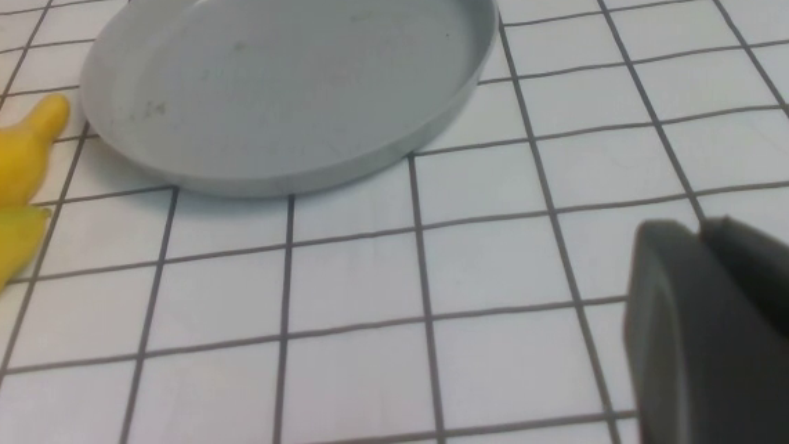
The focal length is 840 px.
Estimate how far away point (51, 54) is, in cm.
43.6
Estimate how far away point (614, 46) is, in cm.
37.7
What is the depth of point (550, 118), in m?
0.34
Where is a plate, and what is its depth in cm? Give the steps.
Position in the image: (289, 62)
Edges: (87, 115), (496, 13)
Size in the image = sqrt((496 - 87)^2 + (115 - 13)^2) = 422 px
True size ≈ 18.7 cm
Depth = focal length * true size / size in the image = 840 * 18.7 / 422 = 37.2 cm
